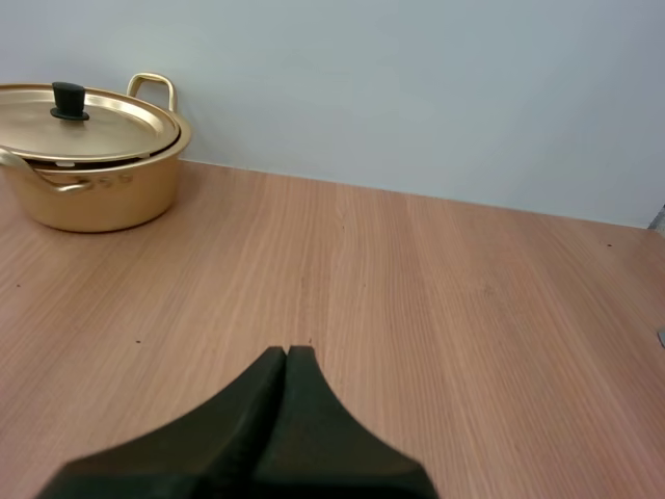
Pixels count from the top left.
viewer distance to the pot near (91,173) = 28.8 cm.
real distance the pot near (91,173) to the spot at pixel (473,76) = 36.0 cm.
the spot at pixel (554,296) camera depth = 36.6 cm.
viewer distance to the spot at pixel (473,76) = 40.8 cm.
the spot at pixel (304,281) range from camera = 33.2 cm.
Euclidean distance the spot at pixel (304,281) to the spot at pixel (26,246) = 22.1 cm.
